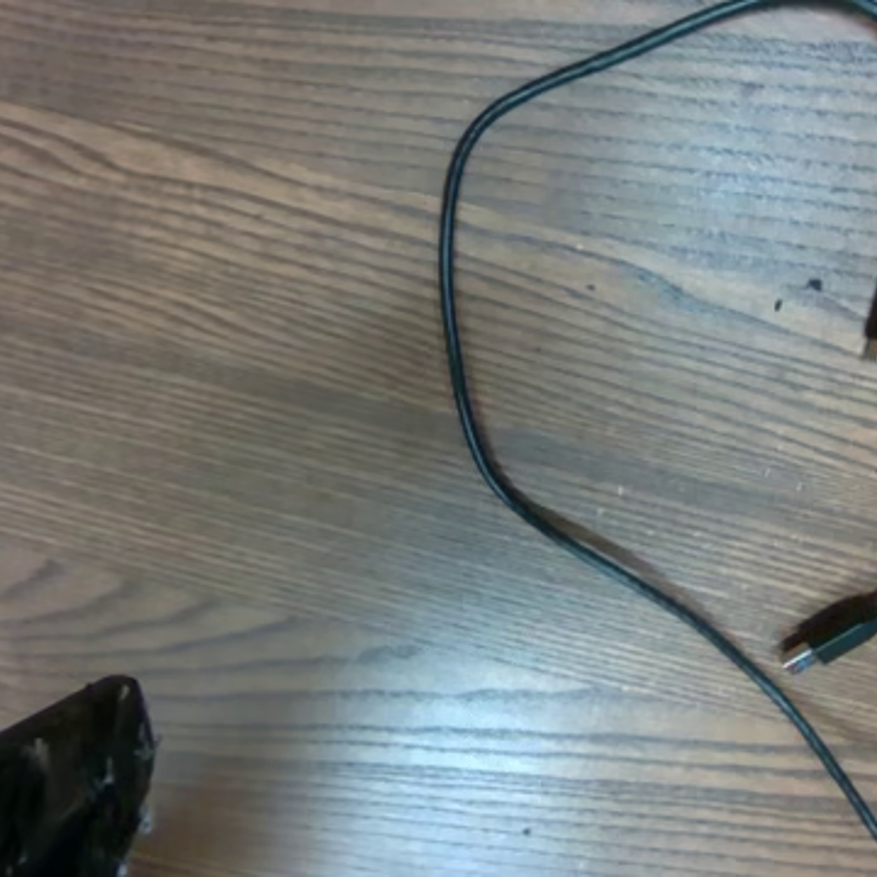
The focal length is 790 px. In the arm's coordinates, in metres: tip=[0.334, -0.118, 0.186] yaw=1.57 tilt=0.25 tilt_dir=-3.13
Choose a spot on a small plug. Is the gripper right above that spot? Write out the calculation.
Small plug: pixel (841, 629)
Where the gripper would land: (543, 425)
Offset right in the picture: about 0.111 m
Offset up in the picture: about -0.074 m
Picture right, in the arm's axes = (cos(yaw), sin(yaw)) = (cos(1.57), sin(1.57)) = (0.001, 1.000)
Picture up, in the arm's axes = (-sin(yaw), cos(yaw)) = (-1.000, 0.001)
Move = offset right * picture right + offset up * picture up = 0.111 * (0.001, 1.000) + (-0.074) * (-1.000, 0.001) = (0.074, 0.111) m
New position = tip + move = (0.334, -0.118) + (0.074, 0.111) = (0.408, -0.007) m
Distance to move = sqrt(0.074^2 + 0.111^2) = 0.133 m
Lined up (within 0.02 m)? 0.133 >= 0.02, so no
